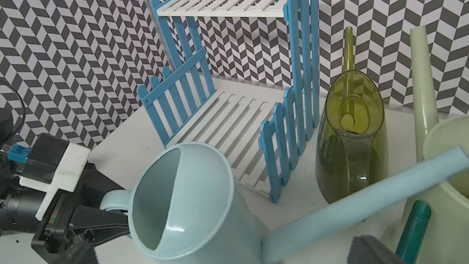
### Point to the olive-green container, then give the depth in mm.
(347,138), 339mm

